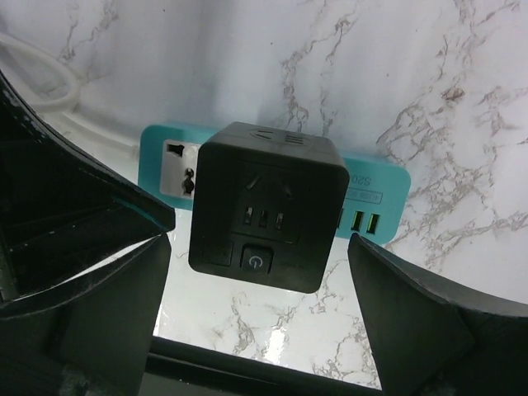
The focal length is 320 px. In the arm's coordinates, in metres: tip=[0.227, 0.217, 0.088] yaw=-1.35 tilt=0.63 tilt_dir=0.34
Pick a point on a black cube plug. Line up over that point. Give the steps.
Black cube plug: at (264, 206)
Where the gripper would land: (258, 243)
Offset right in the picture: about 0.004 m
Offset up in the picture: about 0.022 m
Picture right, in the arm's axes = (cos(yaw), sin(yaw)) = (cos(-1.35), sin(-1.35)) = (0.219, -0.976)
Picture up, in the arm's axes = (-sin(yaw), cos(yaw)) = (0.976, 0.219)
Move = offset right * picture right + offset up * picture up = 0.004 * (0.219, -0.976) + 0.022 * (0.976, 0.219) = (0.022, 0.001) m
Goal = tip + move = (0.227, 0.217) + (0.022, 0.001) = (0.249, 0.218) m
Length of the move = sqrt(0.022^2 + 0.001^2) = 0.022 m
Lined up to begin with (within 0.02 m)? 0.022 >= 0.02, so no
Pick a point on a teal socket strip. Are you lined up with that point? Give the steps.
Teal socket strip: at (375, 194)
Where the gripper would land: (258, 243)
Offset right in the picture: about 0.064 m
Offset up in the picture: about 0.014 m
Picture right, in the arm's axes = (cos(yaw), sin(yaw)) = (cos(-1.35), sin(-1.35)) = (0.219, -0.976)
Picture up, in the arm's axes = (-sin(yaw), cos(yaw)) = (0.976, 0.219)
Move = offset right * picture right + offset up * picture up = 0.064 * (0.219, -0.976) + 0.014 * (0.976, 0.219) = (0.028, -0.059) m
Goal = tip + move = (0.227, 0.217) + (0.028, -0.059) = (0.255, 0.158) m
Length of the move = sqrt(0.028^2 + (-0.059)^2) = 0.065 m
Lined up (within 0.02 m)? 0.065 >= 0.02, so no
